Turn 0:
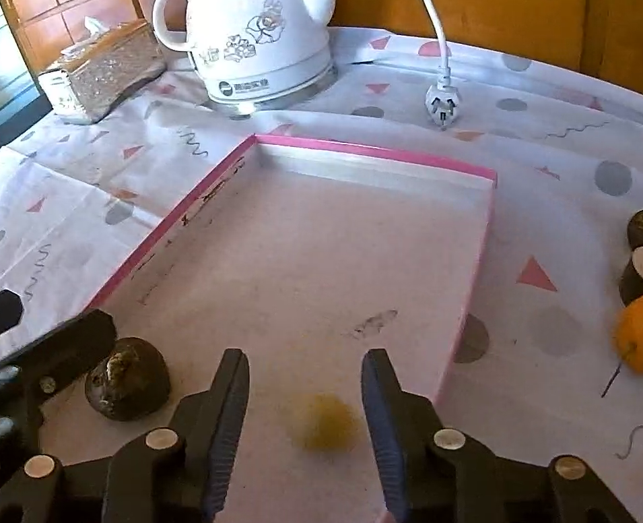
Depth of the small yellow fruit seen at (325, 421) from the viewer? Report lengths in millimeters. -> 166
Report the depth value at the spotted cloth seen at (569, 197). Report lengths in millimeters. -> 252
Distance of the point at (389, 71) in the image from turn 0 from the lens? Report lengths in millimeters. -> 425
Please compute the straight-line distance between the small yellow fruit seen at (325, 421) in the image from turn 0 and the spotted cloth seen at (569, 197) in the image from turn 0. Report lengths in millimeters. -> 224
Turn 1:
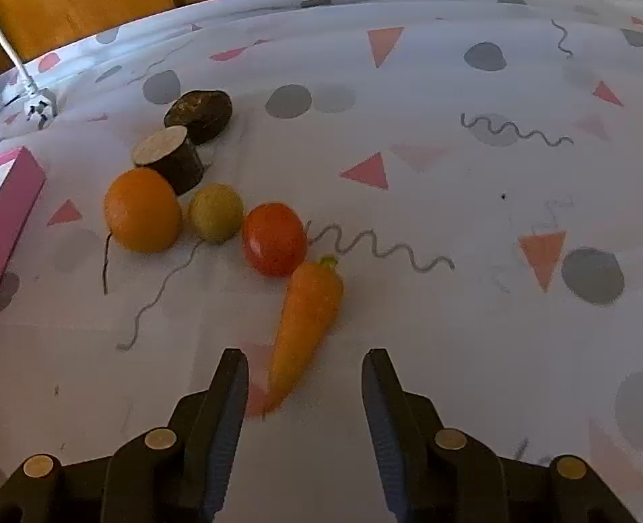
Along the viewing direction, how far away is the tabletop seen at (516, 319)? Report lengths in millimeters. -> 145
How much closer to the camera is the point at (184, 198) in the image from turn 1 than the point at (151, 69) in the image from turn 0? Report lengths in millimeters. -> 340
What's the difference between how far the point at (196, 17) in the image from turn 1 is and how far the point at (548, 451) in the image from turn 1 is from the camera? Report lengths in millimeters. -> 240
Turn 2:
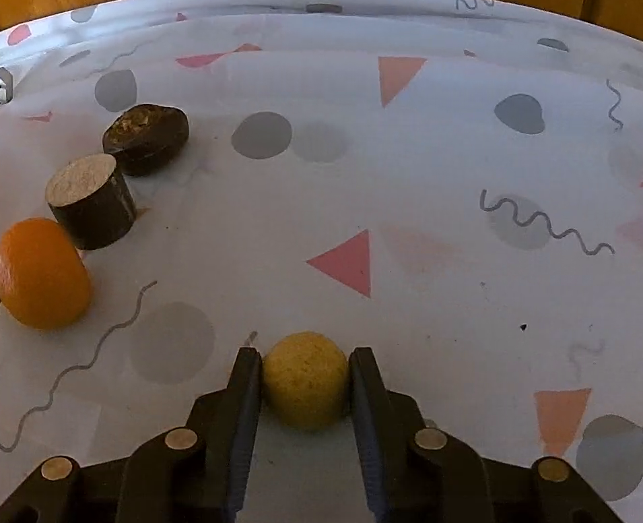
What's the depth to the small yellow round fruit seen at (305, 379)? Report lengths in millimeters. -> 106
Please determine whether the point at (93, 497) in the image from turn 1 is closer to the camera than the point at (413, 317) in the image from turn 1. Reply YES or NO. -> YES
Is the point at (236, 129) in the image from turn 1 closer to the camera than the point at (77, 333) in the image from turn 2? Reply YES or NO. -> NO
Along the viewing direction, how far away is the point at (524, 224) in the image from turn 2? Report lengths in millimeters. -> 161
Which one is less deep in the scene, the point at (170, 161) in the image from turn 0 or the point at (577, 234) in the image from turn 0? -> point at (577, 234) in the image from turn 0
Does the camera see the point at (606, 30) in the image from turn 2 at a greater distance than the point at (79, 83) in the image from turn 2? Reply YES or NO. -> YES
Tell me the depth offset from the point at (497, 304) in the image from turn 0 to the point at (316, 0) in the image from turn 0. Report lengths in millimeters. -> 138
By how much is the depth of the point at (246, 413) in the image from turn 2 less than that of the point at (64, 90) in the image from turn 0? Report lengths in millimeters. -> 372
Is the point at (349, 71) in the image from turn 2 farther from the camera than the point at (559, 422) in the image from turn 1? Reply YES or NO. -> YES
